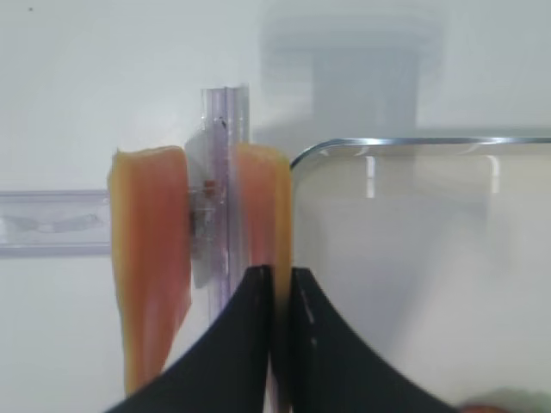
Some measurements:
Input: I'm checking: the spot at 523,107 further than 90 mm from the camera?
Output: Yes.
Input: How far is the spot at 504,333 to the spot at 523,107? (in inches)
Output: 5.0 in.
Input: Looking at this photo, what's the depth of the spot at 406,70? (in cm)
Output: 21.2 cm.
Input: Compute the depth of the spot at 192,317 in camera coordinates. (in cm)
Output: 23.9 cm.
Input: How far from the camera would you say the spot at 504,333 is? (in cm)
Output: 24.3 cm.
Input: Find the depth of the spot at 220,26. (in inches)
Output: 8.2 in.
